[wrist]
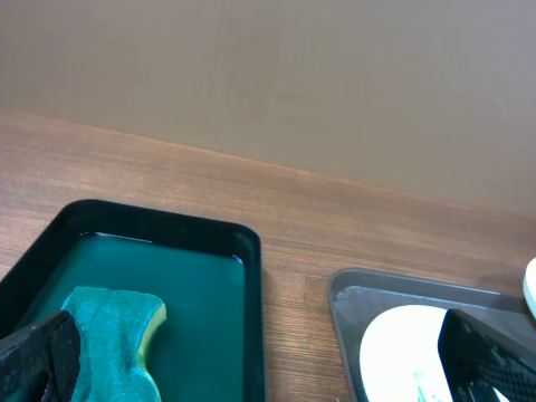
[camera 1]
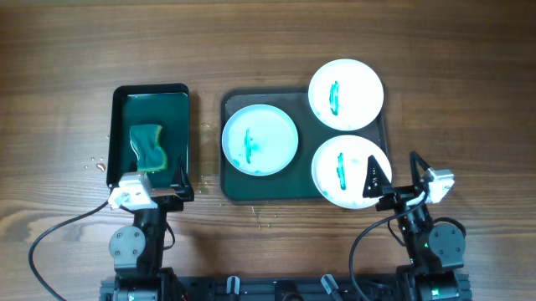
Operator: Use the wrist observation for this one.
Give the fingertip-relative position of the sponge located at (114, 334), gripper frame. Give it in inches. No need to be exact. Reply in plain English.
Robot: For the jaws to reach the sponge located at (114, 334), they need to travel 4in left, 4in down and 4in forward.
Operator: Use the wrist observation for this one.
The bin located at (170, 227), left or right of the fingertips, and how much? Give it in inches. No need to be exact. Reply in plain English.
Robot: Measured sideways from the fingers, the position of the bin located at (170, 227) is 3in left.
